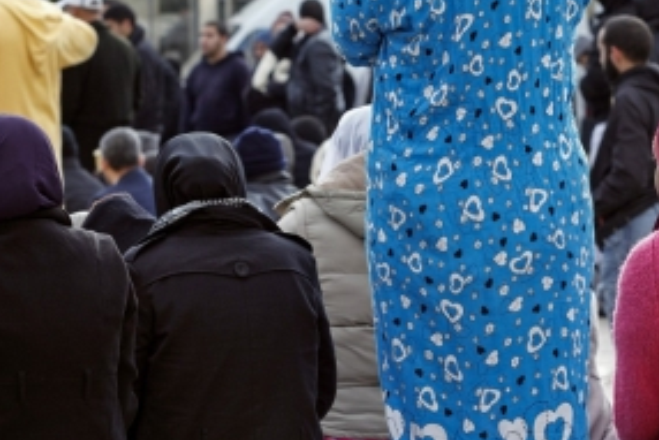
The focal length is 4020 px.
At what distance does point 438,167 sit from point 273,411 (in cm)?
85

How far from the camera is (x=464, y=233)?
10.7m

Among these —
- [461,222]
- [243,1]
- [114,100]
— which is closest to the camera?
[461,222]

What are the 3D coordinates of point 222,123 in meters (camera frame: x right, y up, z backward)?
(-0.78, 0.70, -29.25)

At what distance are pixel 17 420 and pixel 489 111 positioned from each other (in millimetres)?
1598

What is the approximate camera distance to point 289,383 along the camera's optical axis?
11.0 metres

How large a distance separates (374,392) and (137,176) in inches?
210

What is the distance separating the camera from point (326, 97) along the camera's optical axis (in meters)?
30.1

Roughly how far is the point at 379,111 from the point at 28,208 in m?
1.31

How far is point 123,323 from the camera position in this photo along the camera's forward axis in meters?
10.3

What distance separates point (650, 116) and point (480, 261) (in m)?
7.88

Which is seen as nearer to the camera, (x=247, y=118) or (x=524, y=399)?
(x=524, y=399)

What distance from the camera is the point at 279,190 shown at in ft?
54.8

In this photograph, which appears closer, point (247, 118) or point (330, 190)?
point (330, 190)

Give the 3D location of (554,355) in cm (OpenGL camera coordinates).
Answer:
(61, -37, -1084)

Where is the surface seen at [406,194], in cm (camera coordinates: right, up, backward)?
(21, 7, -1071)

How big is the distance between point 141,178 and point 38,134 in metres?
7.53

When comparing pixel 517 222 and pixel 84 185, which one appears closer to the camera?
pixel 517 222

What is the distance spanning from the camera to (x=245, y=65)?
2968 centimetres

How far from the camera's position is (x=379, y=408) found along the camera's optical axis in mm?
12491

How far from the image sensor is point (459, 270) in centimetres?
1068

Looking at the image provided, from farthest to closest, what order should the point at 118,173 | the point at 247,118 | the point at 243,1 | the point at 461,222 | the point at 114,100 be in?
the point at 243,1 → the point at 247,118 → the point at 114,100 → the point at 118,173 → the point at 461,222

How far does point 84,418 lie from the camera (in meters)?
10.0
